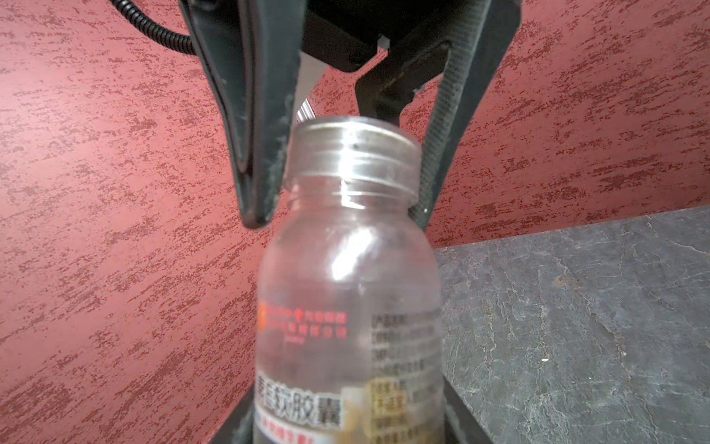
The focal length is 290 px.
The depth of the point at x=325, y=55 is 12.3 cm.
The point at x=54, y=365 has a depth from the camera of 35.2 cm.
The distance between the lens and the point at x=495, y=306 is 40.9 cm.
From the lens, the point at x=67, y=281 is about 37.3 cm away.
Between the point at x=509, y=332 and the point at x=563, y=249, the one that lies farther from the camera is the point at x=563, y=249.
